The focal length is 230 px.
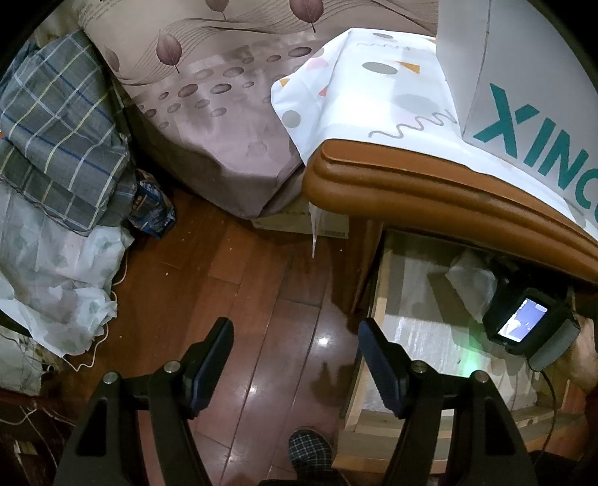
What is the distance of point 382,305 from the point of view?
0.22 m

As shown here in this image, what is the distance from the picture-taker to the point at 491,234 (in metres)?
0.09

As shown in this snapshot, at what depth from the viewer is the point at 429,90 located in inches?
4.66

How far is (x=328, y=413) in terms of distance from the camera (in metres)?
0.46

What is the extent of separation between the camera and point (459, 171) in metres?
0.09

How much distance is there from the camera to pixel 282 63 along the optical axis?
0.32 m

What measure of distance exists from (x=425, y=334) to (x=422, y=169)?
0.789 feet

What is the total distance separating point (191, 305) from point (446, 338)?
64.6cm

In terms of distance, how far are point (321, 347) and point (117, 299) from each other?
2.547ft

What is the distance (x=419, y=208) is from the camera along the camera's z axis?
0.319 feet

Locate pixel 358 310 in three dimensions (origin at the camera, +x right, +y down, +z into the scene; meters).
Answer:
(0.158, 0.136, 0.556)

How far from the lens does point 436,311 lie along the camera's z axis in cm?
26.1

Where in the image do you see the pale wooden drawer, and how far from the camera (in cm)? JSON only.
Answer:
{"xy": [415, 337], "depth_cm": 25.4}

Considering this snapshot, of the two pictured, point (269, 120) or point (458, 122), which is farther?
point (269, 120)

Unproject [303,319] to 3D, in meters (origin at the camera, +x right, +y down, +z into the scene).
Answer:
(0.020, 0.158, 0.571)

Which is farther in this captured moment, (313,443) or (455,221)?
(313,443)

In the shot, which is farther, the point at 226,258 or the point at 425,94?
the point at 226,258

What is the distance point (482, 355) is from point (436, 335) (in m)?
0.09
